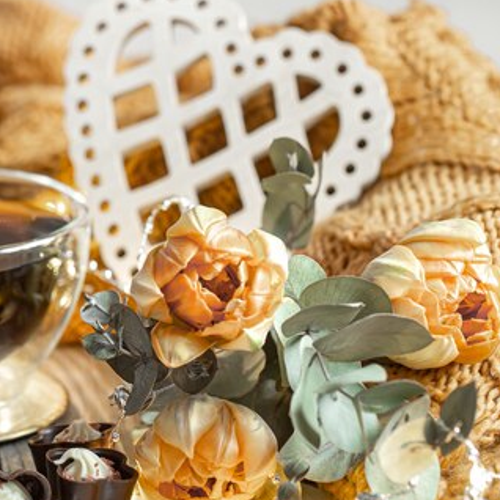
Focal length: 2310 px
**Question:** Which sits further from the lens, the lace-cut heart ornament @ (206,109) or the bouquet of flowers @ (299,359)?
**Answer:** the lace-cut heart ornament

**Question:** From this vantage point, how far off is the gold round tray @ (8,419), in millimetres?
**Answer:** about 820 mm

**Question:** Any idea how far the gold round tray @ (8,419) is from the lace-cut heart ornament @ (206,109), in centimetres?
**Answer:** about 16 cm

